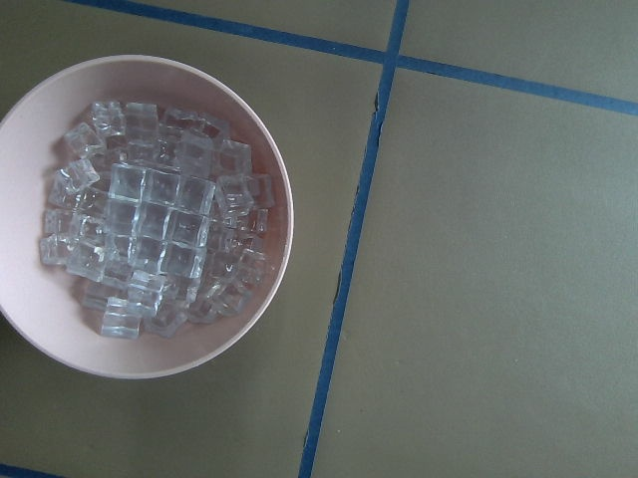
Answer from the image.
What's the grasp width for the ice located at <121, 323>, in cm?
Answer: 2.6 cm
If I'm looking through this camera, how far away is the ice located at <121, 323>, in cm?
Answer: Approximately 33.2 cm.
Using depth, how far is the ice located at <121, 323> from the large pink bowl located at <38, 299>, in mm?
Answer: About 57 mm apart.
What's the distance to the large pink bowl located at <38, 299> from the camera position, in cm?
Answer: I'd say 31.9 cm.
